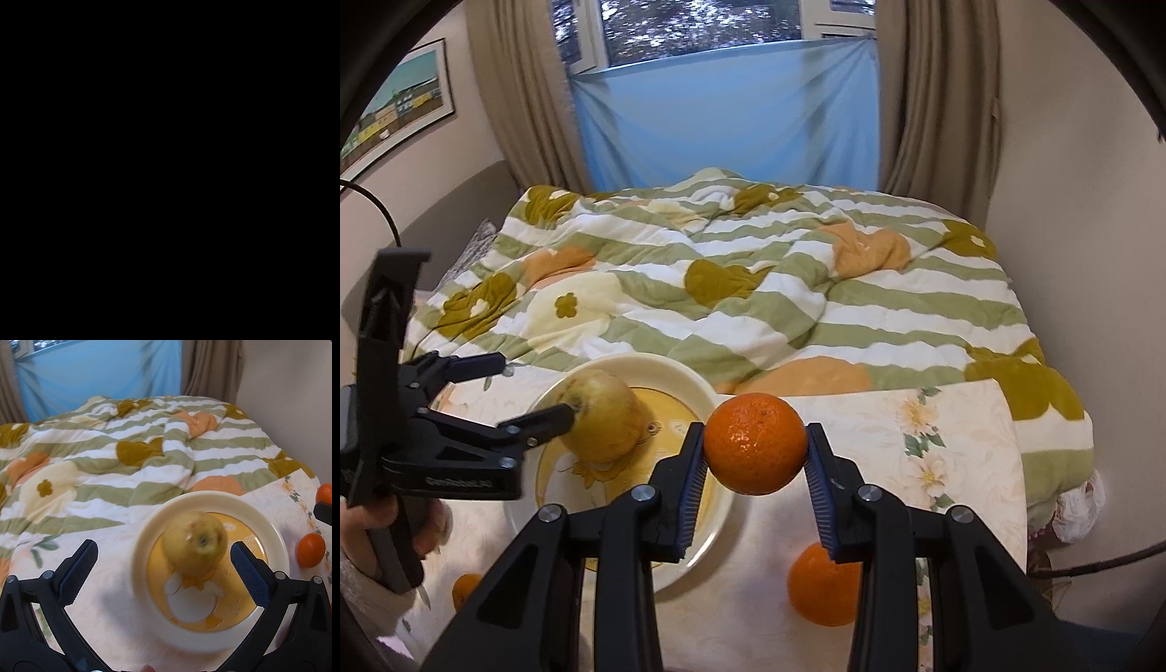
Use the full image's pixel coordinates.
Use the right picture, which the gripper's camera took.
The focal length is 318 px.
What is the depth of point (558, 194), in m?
0.835
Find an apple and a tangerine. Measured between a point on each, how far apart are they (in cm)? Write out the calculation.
Apple: pixel (606, 416), depth ≈ 19.8 cm
Tangerine: pixel (756, 442), depth ≈ 10.0 cm
Difference in the image plane ≈ 10.3 cm
Depth difference = 19.8 − 10.0 = 9.8 cm
Total distance = √(difference in the image plane² + depth difference²) = √(10.3² + 9.8²) = 14.2 cm
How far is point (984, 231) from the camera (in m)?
0.906
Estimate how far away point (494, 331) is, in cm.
68.7
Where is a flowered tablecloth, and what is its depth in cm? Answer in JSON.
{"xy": [960, 444], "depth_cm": 21.1}
